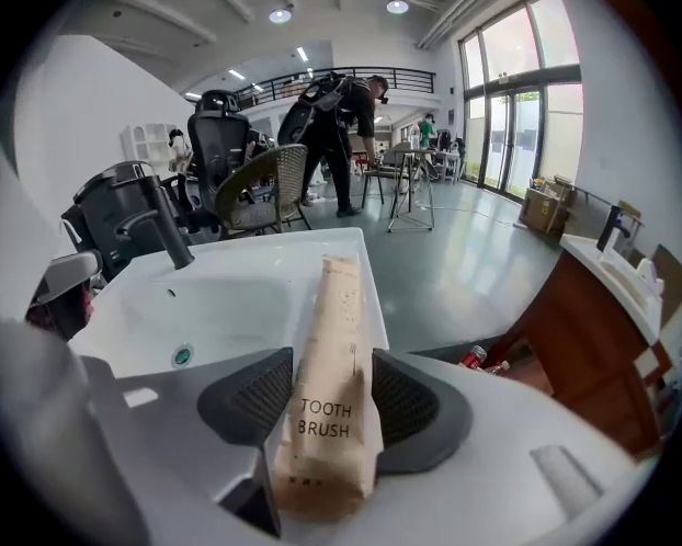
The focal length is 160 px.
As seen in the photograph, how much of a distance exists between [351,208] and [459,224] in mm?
1174

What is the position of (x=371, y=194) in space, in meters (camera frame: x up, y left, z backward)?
(1.255, -0.490, -2.491)

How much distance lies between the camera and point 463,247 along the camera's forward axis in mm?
1136

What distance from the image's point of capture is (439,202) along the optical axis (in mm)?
2122

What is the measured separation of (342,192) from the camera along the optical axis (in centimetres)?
157.3

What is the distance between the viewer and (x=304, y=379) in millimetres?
96

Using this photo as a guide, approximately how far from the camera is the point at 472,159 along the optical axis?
128.44 inches

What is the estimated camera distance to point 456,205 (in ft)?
6.583

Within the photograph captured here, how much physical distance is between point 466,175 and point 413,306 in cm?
523.1

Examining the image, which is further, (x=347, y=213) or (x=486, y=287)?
(x=347, y=213)

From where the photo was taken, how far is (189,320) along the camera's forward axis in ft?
0.769

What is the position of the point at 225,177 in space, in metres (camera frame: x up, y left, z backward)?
(0.609, 0.731, -0.828)

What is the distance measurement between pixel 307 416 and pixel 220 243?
336 millimetres

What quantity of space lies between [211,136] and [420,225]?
5.688ft

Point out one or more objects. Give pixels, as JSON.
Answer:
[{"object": "toothbrush packet", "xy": [332, 319]}]

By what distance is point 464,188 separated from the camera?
3175mm

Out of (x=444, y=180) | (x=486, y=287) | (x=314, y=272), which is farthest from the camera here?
(x=444, y=180)

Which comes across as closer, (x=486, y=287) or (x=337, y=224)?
(x=486, y=287)
